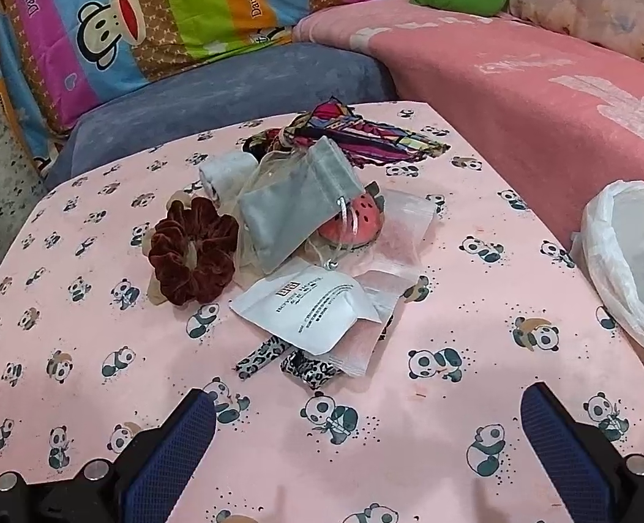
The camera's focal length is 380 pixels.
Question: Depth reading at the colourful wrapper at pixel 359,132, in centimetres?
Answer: 28.6

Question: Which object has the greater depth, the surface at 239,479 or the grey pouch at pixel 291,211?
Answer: grey pouch at pixel 291,211

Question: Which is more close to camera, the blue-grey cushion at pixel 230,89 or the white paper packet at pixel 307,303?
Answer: white paper packet

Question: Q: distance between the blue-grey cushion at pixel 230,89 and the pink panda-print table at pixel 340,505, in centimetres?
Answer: 77.7

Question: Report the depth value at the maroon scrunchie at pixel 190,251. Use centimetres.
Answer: 29.4

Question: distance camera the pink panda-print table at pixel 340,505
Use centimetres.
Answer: 17.2

